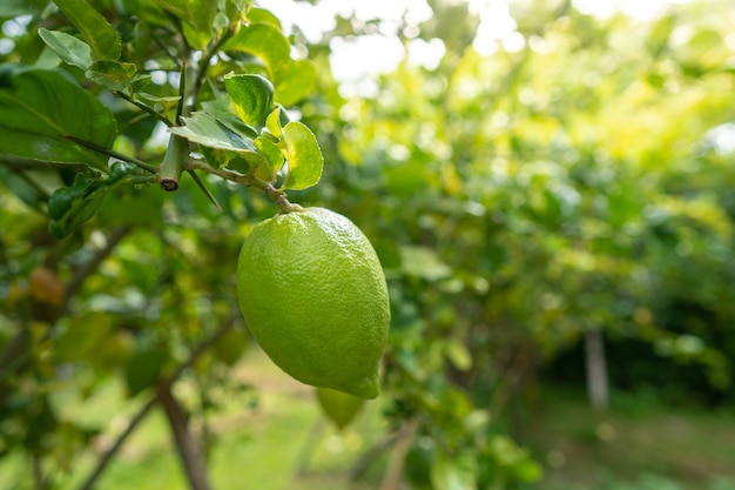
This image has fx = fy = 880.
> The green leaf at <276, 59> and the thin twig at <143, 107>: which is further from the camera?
The green leaf.
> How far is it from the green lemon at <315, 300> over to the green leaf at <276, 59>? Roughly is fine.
About 5 inches.
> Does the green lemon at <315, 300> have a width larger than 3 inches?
No.
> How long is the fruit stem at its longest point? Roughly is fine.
About 2 inches.
